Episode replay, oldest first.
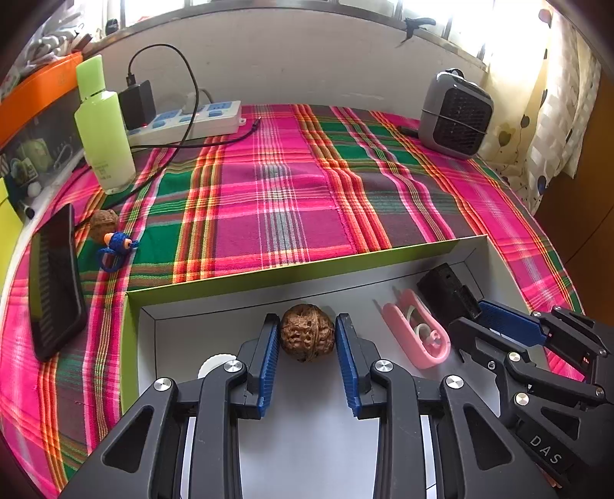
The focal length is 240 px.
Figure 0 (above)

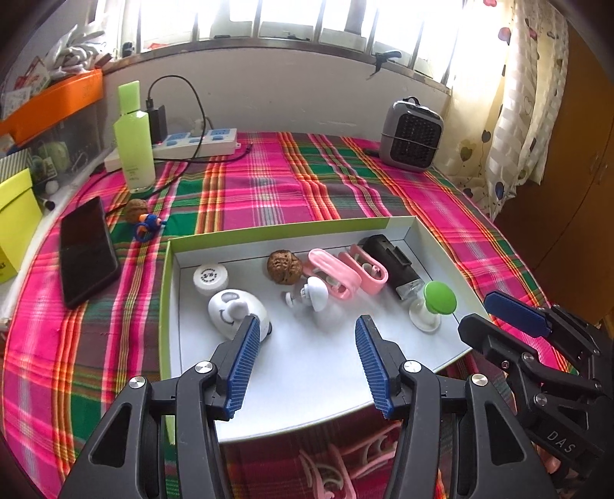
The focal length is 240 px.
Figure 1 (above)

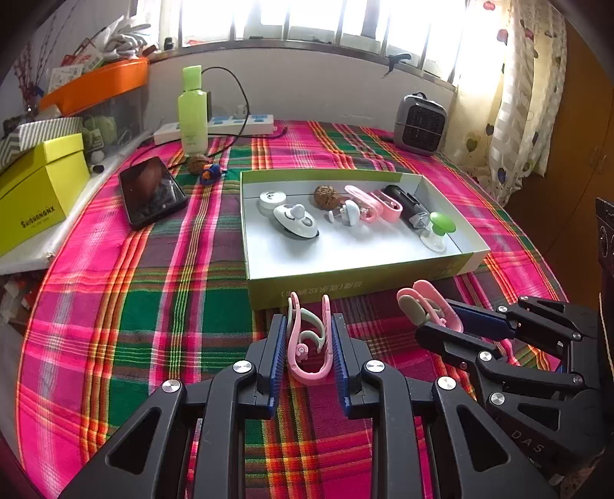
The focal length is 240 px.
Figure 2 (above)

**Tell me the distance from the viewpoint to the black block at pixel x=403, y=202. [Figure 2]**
10.0 in

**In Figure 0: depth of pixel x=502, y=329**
4.4 in

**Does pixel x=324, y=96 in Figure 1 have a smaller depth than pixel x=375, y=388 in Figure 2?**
no

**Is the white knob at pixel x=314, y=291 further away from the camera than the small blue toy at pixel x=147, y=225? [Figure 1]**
no

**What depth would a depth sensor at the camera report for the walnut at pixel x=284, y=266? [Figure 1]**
6.9 in

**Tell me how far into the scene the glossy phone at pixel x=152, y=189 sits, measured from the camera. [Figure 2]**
9.4 in

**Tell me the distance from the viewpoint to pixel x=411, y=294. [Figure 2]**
5.3 in

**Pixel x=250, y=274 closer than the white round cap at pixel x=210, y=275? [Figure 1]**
no

